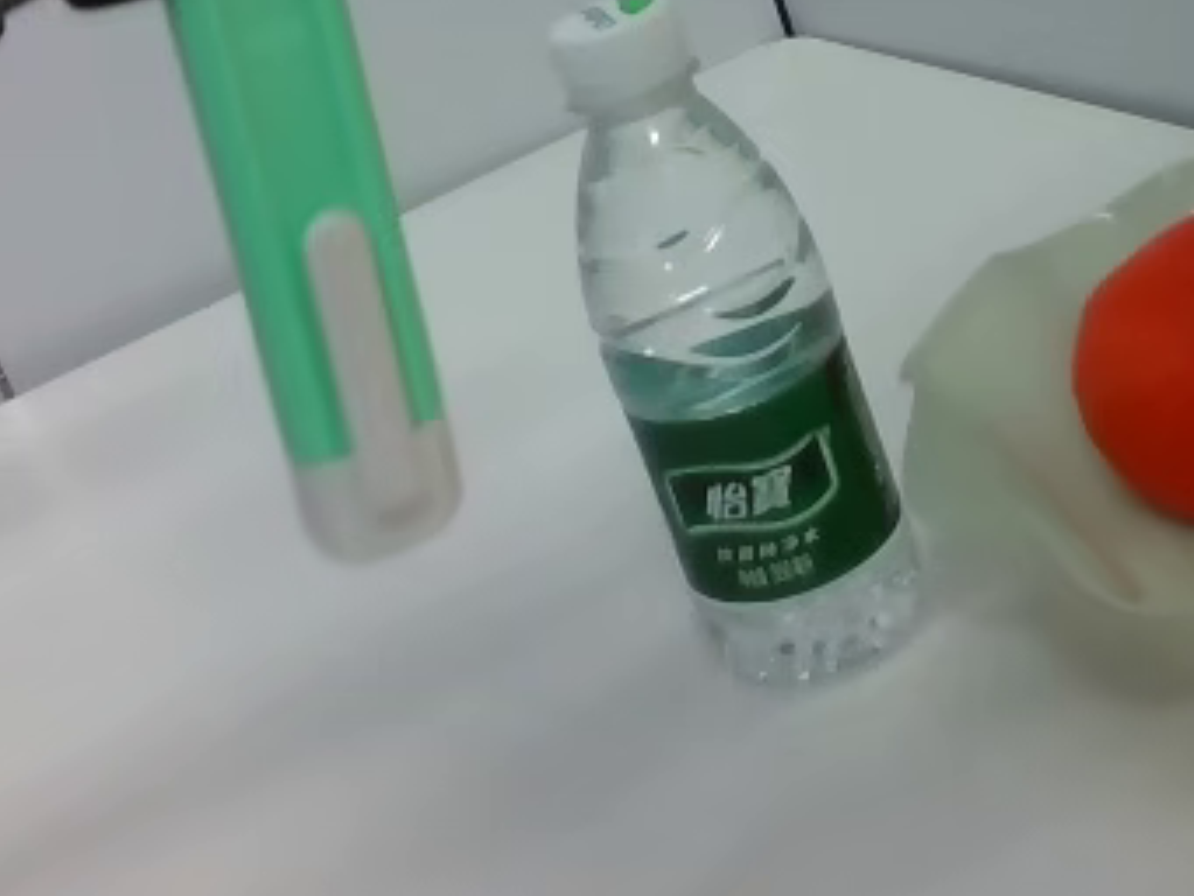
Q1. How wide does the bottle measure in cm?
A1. about 5.7 cm

